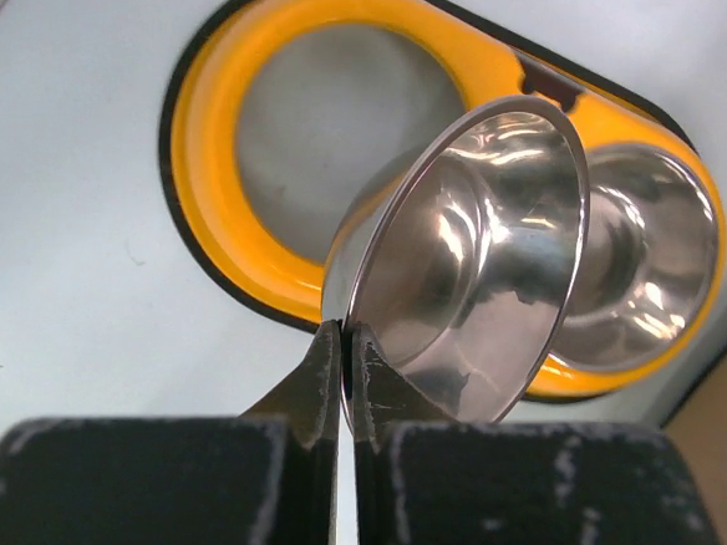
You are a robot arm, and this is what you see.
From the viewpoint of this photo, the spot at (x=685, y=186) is 29.9 centimetres away.
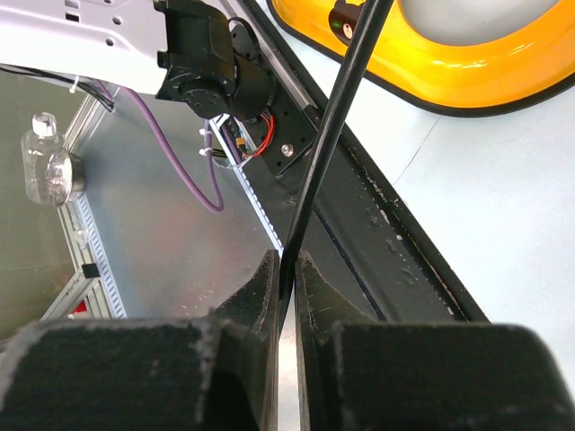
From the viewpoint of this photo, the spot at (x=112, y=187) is 63.7 centimetres away.
